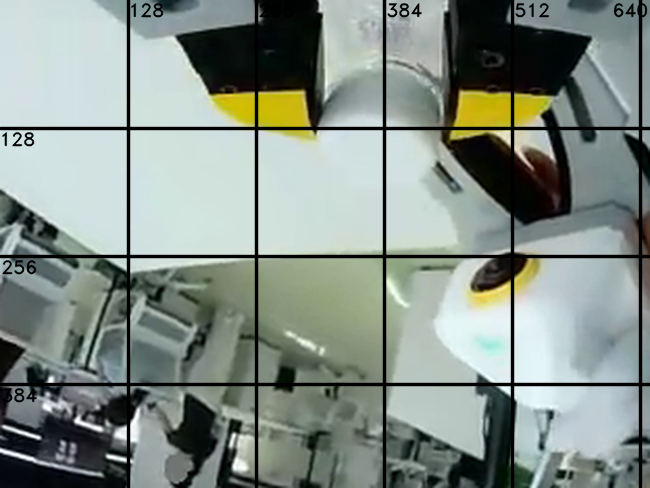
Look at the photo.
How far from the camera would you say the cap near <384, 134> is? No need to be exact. Looks like 0.1m.
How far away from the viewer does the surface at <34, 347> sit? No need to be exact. Around 1.9m.
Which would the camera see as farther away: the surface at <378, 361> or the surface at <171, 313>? I'd go with the surface at <378, 361>.
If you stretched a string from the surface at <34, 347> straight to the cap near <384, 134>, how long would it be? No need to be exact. It comes to 2.5m.
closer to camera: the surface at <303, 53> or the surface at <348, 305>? The nearer one is the surface at <303, 53>.
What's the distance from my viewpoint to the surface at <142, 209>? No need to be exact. It's 0.6m away.
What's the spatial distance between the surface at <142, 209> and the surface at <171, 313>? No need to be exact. ~2.2m
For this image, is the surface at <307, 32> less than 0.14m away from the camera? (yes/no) Yes.
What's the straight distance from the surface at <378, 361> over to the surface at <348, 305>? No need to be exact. Somewhere around 1.3m.
